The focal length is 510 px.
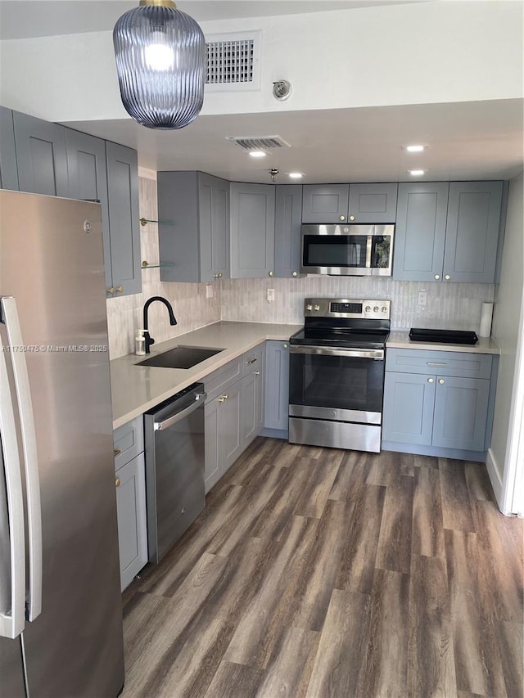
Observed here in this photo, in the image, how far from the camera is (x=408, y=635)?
7.36ft

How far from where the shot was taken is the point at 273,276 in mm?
4547

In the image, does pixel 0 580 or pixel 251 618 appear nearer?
pixel 0 580

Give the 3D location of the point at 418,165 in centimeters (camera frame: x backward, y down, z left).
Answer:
(-329, -118, -101)

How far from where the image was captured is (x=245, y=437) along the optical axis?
157 inches

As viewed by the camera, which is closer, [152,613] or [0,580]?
[0,580]

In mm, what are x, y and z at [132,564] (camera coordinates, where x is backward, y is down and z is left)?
(-2451, 1031, 622)

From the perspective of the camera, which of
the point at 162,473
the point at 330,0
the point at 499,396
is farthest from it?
the point at 499,396

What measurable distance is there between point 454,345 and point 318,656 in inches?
100

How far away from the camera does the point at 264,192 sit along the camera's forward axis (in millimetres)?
4418

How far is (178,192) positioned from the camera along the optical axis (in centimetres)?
370

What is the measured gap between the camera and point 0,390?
115 cm

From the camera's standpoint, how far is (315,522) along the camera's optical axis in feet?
10.4

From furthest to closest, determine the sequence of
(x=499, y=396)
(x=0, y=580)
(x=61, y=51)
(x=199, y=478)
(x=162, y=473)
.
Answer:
(x=499, y=396) > (x=199, y=478) > (x=162, y=473) > (x=61, y=51) > (x=0, y=580)

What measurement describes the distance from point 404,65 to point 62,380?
1585 mm

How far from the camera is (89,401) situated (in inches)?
61.9

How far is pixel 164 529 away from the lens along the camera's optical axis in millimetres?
2650

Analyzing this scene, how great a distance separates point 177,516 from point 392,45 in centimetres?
241

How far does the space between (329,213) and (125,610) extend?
328 centimetres

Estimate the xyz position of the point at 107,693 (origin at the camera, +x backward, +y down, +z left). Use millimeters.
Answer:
(-1816, 1224, 548)

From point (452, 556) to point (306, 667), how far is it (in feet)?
3.80

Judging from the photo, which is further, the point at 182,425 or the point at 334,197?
the point at 334,197

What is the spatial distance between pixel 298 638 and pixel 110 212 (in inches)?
87.5
